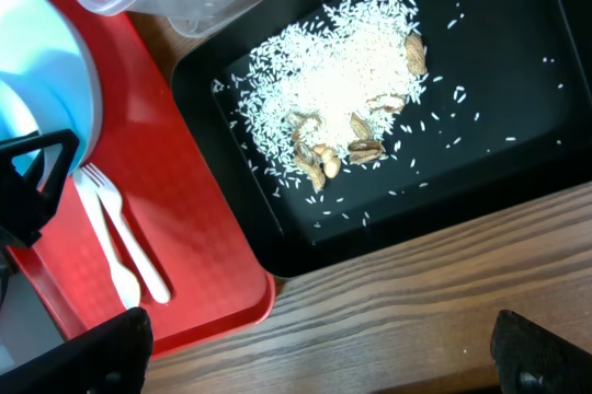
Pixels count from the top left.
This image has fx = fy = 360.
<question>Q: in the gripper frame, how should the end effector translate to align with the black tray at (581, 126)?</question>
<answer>0.171 m right and 0.017 m up</answer>
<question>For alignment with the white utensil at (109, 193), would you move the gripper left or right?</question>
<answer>left</answer>
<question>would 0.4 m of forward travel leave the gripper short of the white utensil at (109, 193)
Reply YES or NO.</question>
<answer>NO</answer>
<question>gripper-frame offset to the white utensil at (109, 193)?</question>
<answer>0.212 m left, 0.072 m down and 0.247 m forward</answer>
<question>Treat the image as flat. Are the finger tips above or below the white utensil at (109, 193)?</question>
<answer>below</answer>
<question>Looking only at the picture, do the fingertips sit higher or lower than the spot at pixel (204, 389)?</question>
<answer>higher</answer>
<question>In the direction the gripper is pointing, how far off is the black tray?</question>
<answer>about 0.161 m</answer>
